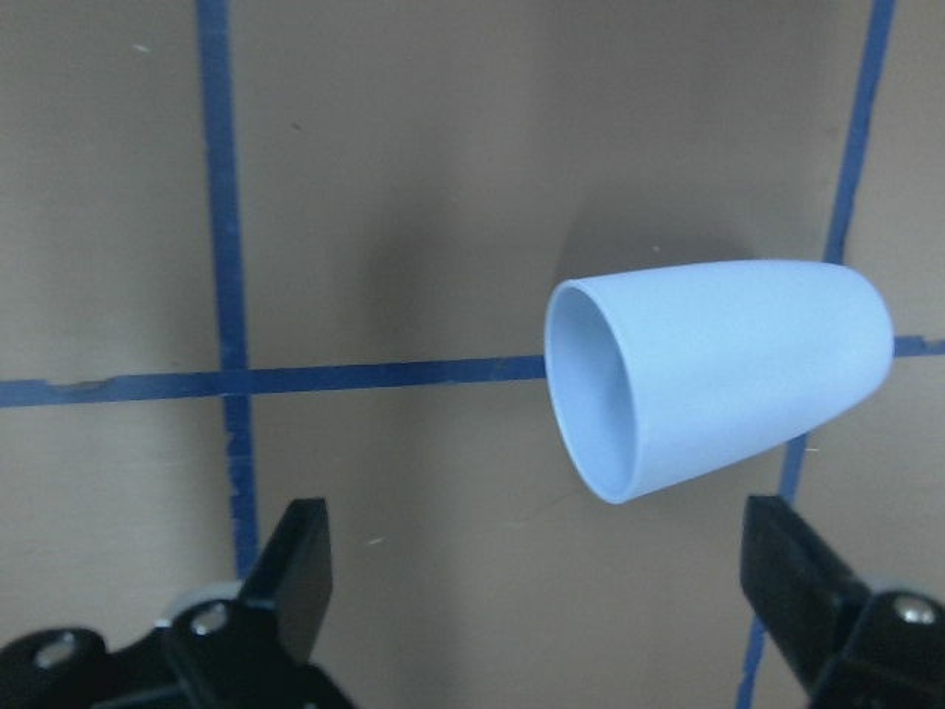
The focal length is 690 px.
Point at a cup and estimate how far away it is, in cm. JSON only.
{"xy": [694, 368], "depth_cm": 21.6}
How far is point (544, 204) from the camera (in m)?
0.257
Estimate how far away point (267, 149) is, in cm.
22.7
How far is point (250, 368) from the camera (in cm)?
24.8
